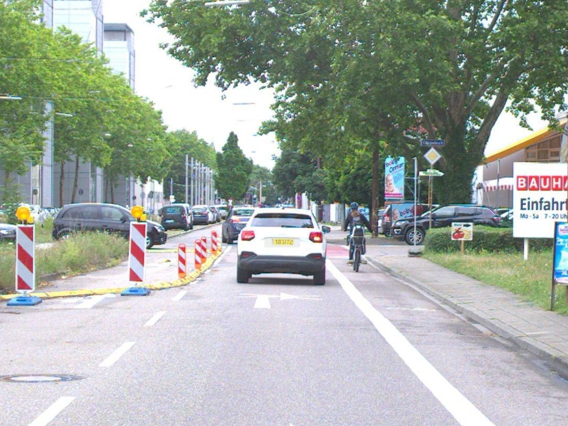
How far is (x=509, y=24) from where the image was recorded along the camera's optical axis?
75153 millimetres

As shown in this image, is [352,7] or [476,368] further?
[352,7]

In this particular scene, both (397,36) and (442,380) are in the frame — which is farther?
(397,36)

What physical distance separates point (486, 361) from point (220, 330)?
4.88m

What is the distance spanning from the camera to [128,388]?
51.7ft

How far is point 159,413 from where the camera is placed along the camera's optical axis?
45.7ft

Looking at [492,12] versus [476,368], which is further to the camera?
[492,12]

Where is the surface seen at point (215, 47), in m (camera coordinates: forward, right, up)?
(75.44, -2.85, 6.87)

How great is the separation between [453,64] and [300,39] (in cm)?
680

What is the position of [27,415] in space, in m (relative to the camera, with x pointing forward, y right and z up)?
(13.68, -1.94, -1.52)

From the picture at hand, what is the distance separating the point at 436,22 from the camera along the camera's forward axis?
220 feet

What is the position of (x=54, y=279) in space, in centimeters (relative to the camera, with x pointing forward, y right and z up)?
(3426, -432, -125)

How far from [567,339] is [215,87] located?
181ft

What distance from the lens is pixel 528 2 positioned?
261 feet

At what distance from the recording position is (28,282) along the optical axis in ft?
93.9

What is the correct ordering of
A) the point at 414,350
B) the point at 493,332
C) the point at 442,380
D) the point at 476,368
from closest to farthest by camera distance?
the point at 442,380, the point at 476,368, the point at 414,350, the point at 493,332

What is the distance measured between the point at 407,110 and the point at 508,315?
47237mm

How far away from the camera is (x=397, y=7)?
218 feet

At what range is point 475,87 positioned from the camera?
7652cm

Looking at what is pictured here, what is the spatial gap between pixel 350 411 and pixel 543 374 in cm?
448

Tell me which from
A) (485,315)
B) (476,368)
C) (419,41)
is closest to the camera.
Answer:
(476,368)

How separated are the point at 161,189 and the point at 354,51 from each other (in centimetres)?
3801

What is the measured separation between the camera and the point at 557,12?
7026cm
